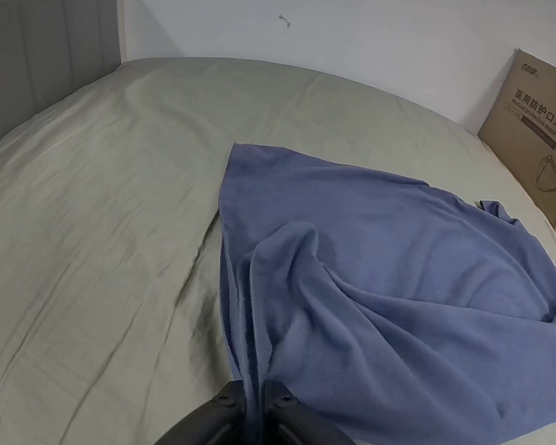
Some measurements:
pixel 342,282 distance from lens ... 19 centimetres
depth to pixel 221,435 ... 6 centimetres
farther item, pixel 380,118 vs pixel 446,219 ... pixel 380,118
pixel 55,149 behind pixel 144,217 (depth) ... 7 centimetres
estimated depth of pixel 180,291 ... 18 centimetres
